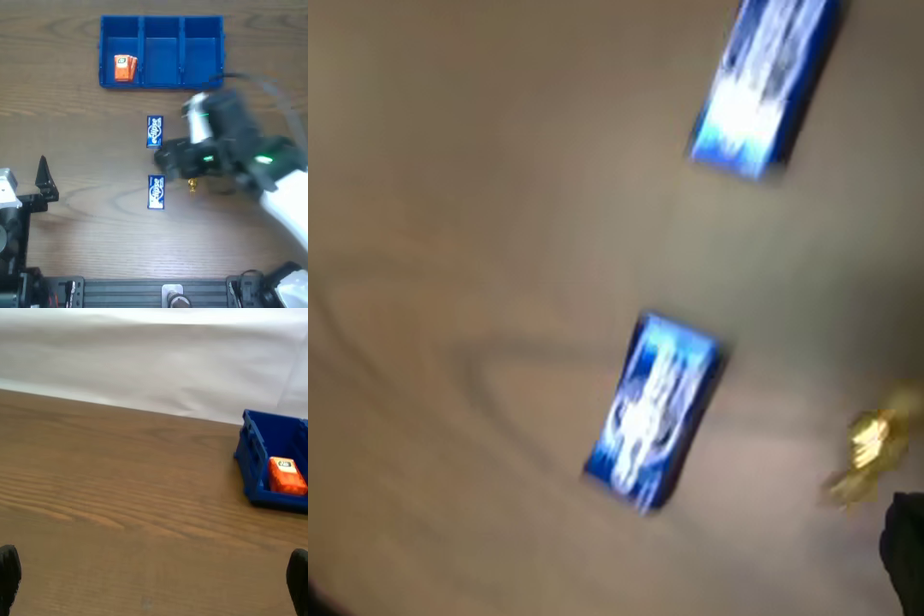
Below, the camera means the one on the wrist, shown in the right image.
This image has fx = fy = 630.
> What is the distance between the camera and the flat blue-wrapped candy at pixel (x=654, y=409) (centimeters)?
26.4 centimeters or so.
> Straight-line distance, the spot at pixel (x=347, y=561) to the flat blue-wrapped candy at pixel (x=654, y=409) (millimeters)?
I'd say 216 millimeters.
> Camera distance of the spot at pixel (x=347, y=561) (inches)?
That's 14.0 inches.
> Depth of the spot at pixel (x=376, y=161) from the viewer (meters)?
That's 0.343 meters.
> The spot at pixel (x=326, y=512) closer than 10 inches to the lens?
no
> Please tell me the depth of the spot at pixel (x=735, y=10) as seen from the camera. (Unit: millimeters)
271 millimeters from the camera.
